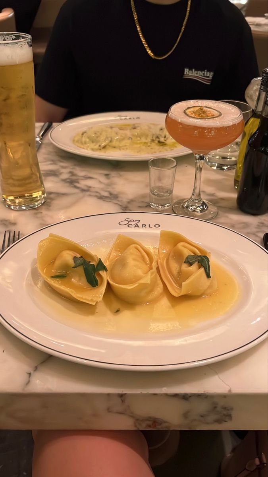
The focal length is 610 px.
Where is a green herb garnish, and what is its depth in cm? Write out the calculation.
Position in the image: (89, 269)
Edge pixels: (74, 256), (98, 281)
Apparent size = √((98 - 74)² + (281 - 256)²) = 35 px
Actual size ≈ 3.9 cm
Depth = focal length · actual size / apparent size = 610 · 3.9 / 35 = 68.0 cm
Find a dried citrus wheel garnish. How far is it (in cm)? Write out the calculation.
Position in the image: (201, 112)
Edge pixels: (184, 111), (220, 113)
Apparent size = √((220 - 184)² + (113 - 111)²) = 36 px
Actual size ≈ 5.1 cm
Depth = focal length · actual size / apparent size = 610 · 5.1 / 36 = 86.4 cm
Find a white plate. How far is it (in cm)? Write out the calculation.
Position in the image: (118, 117)
Edge pixels: (50, 132), (189, 149)
Apparent size = √((189 - 50)² + (149 - 132)²) = 140 px
Actual size ≈ 25.0 cm
Depth = focal length · actual size / apparent size = 610 · 25.0 / 140 = 108.9 cm
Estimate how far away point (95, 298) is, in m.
0.661
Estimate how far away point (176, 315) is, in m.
0.658
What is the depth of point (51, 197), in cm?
89.8
